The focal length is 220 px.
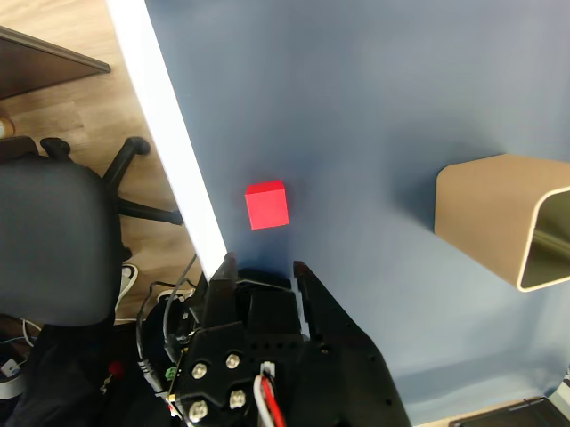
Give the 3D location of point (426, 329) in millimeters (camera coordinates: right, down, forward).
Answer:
(164, 129, 243)

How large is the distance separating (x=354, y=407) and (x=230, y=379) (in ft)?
0.131

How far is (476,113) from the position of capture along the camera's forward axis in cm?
19.3

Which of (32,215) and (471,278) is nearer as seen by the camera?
(471,278)

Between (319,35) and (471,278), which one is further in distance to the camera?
(471,278)

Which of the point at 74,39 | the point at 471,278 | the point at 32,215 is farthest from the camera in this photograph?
the point at 74,39

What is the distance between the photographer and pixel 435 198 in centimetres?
21.0

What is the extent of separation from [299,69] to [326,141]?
63 millimetres

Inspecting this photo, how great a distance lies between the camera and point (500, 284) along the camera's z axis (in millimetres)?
233

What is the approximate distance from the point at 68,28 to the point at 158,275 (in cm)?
106.3

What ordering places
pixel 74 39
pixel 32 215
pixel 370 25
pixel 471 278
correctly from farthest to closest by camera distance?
pixel 74 39, pixel 32 215, pixel 471 278, pixel 370 25

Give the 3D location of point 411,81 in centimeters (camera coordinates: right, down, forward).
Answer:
(11.4, -11.3, 18.6)

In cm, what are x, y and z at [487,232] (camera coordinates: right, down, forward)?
(15.0, 1.4, 15.7)

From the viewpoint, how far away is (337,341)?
0.277 feet

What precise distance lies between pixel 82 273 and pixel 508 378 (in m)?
0.811

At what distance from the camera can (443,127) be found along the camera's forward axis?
0.195 meters

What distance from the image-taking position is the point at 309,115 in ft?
0.624

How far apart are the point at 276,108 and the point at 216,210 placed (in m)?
0.106

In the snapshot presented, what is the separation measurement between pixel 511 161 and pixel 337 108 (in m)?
0.140

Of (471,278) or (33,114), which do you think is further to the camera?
(33,114)

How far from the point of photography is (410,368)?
255 millimetres

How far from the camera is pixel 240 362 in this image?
79 millimetres

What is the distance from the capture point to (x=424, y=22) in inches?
6.94
